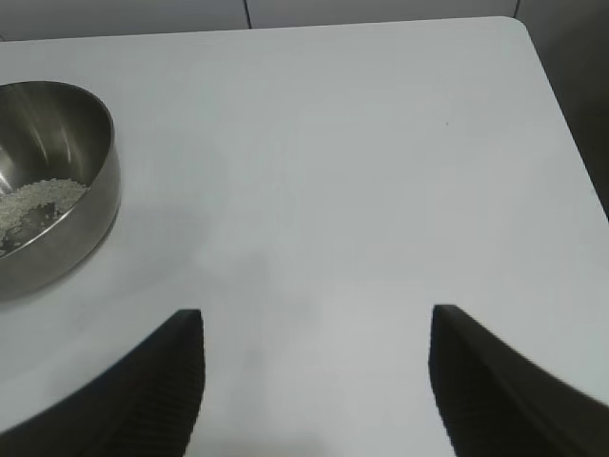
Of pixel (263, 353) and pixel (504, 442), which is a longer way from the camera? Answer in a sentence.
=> I think pixel (263, 353).
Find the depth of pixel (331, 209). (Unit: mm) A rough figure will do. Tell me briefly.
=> Roughly 418 mm from the viewpoint.
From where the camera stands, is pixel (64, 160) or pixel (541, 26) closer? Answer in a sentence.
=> Pixel (64, 160) is in front.
